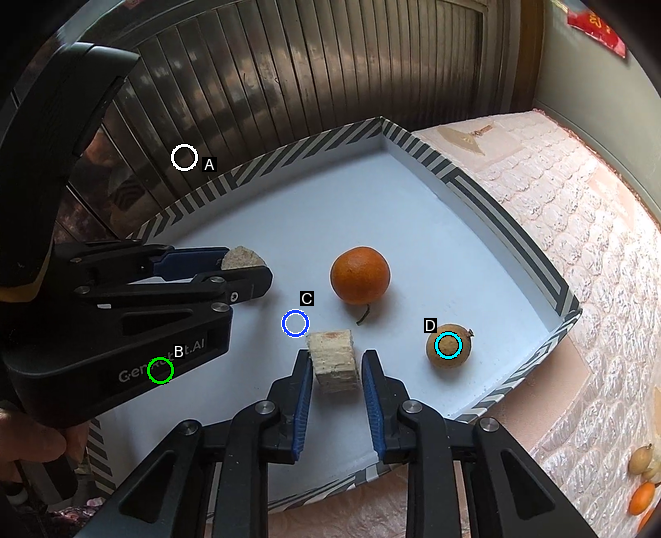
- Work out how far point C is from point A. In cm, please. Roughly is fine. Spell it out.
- twenty-five centimetres
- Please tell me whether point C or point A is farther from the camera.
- point A
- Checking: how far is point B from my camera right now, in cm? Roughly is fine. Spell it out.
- six centimetres
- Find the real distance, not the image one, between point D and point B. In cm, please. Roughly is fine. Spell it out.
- twelve centimetres
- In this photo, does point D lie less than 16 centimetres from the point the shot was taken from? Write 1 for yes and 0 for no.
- 1
